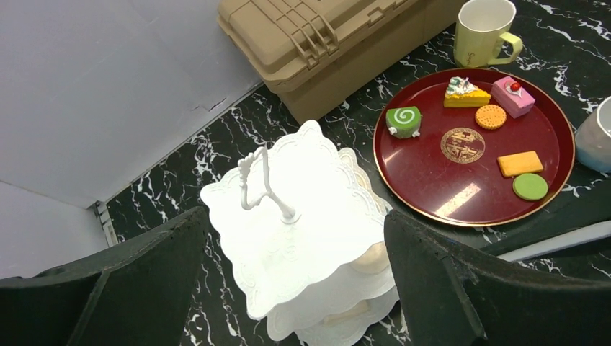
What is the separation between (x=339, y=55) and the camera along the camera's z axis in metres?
0.50

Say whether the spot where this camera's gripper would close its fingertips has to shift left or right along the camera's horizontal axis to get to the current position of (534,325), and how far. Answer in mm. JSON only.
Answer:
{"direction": "right", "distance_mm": 45}

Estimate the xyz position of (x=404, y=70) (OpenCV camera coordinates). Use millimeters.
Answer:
(217, -219, 641)

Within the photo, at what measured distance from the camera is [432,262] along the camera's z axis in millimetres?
95

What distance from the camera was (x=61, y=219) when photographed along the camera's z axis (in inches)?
25.82

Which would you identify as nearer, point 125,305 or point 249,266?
point 125,305

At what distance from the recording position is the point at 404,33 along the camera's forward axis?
0.58 metres

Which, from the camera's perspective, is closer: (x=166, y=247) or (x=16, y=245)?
(x=166, y=247)

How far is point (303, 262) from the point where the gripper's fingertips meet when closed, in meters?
0.14

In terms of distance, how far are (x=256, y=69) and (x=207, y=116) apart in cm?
28.9

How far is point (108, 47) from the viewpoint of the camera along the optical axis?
1.800 ft

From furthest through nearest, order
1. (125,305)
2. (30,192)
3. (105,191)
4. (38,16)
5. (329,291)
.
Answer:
(105,191) → (30,192) → (38,16) → (329,291) → (125,305)

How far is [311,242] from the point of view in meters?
0.29

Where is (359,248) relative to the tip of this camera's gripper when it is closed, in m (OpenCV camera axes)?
(0.054, 0.045, 0.120)

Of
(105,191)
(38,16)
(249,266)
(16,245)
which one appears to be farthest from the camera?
(105,191)

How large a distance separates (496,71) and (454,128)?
0.417ft

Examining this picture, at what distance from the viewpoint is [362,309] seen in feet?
1.56

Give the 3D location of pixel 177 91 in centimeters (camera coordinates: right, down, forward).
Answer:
(-26.5, -18.4, 67.3)

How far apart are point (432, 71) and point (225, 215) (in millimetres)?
523

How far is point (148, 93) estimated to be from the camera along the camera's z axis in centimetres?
64.1

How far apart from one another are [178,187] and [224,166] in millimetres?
116

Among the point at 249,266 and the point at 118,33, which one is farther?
the point at 118,33

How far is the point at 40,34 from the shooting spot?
1.589 ft

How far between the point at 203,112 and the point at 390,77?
1.417ft

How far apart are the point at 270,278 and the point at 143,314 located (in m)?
0.20

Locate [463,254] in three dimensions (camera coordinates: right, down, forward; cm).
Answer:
(4.7, 2.2, 8.9)

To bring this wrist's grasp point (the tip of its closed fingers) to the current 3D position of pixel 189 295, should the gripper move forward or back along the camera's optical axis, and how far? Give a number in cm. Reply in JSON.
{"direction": "back", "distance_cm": 2.3}
